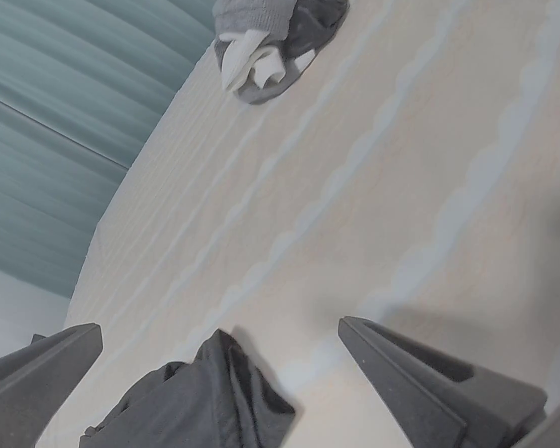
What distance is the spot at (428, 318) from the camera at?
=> 4.2 inches
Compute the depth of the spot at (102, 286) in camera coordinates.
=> 21.9 inches
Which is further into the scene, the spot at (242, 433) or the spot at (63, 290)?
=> the spot at (63, 290)
